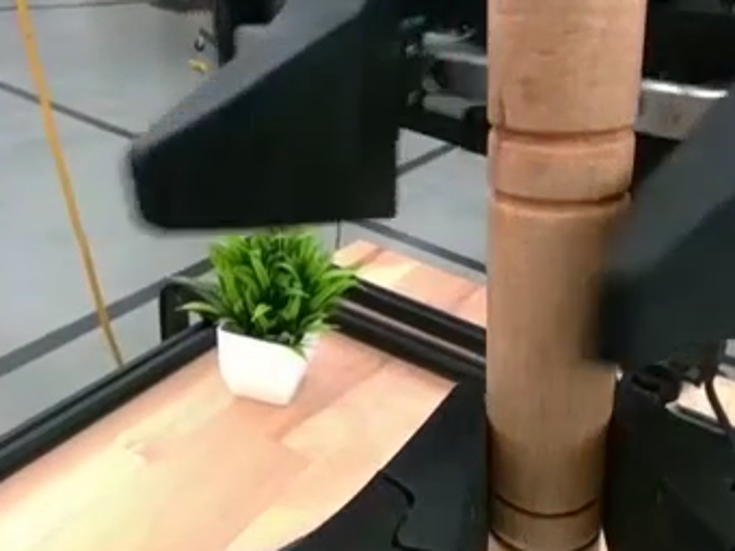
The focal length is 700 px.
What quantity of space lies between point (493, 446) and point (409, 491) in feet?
0.081

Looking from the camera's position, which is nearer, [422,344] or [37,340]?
[422,344]

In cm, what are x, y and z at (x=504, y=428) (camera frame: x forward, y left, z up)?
(8.9, -1.8, -2.0)

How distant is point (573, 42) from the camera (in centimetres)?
7.3

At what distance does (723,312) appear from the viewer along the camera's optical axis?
83mm

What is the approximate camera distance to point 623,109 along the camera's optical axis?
2.98 inches

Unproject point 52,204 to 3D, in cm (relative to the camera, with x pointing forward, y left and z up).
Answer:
(305.1, 126.4, 29.0)

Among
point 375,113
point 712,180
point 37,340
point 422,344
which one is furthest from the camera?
point 37,340

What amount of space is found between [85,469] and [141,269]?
7.290 ft

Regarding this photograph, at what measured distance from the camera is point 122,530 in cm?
48.7

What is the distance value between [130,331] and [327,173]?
233.6 centimetres

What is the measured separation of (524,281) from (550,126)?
0.018m

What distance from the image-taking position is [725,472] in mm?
68

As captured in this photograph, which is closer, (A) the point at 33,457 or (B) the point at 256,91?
(B) the point at 256,91

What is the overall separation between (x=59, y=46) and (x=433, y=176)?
3034 millimetres

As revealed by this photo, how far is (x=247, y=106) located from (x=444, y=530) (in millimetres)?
71

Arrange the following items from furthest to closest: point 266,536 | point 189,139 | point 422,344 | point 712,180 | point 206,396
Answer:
point 422,344
point 206,396
point 266,536
point 189,139
point 712,180

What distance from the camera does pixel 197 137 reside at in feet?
0.333

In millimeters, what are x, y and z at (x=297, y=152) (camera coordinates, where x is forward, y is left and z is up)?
(121, 11, 21)

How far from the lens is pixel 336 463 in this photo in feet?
1.811

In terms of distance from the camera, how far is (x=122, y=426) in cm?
57.3

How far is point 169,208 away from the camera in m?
0.100

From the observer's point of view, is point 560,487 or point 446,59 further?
point 446,59
